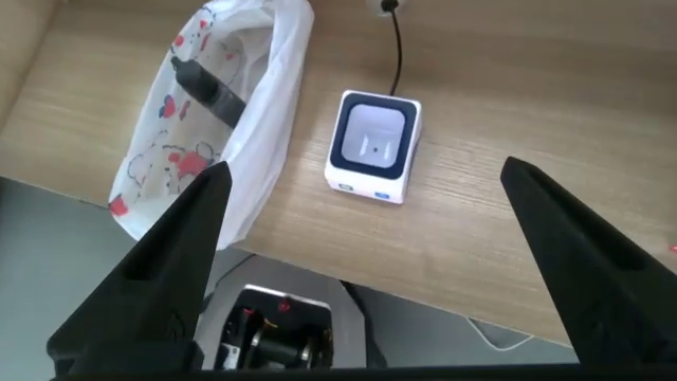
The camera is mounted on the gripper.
Measured in 3D, the distance from point (596, 262) to point (641, 73) is 46.8 cm.
Measured in 3D, the distance from point (394, 86) to point (49, 233) is 155.6 cm.
Measured in 3D, the distance from point (293, 98) to point (36, 97) is 48.4 cm.
Along the viewing axis, point (293, 98) lies beyond point (596, 262) by 37.2 cm.
